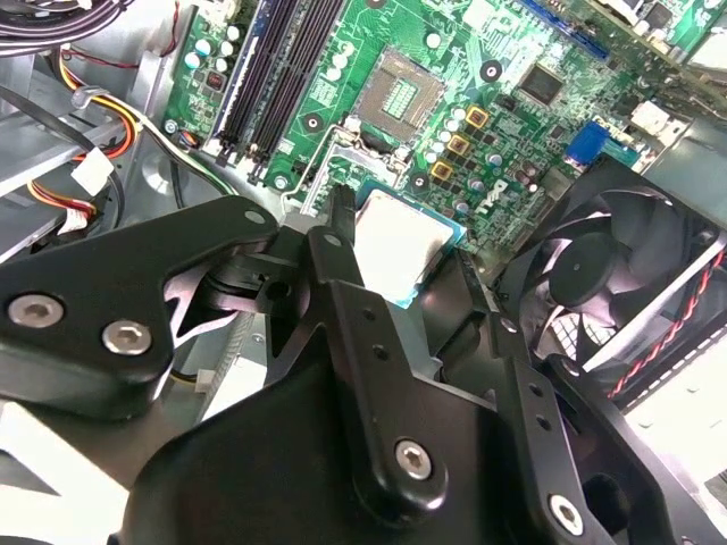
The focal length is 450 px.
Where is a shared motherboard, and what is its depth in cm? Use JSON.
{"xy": [375, 27], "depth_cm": 24.2}
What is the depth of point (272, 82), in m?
0.255
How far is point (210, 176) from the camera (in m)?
0.281
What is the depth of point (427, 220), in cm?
14.7
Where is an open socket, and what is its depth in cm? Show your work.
Position in the image: (398, 93)
Endpoints: (382, 128), (418, 65)
Span in the image = √((418 − 382)² + (128 − 65)²) = 73 px
Actual span ≈ 4.0 cm
Distance from the camera = focal length × actual span ÷ span in the image = 450 × 4.0 ÷ 73 = 24.7 cm
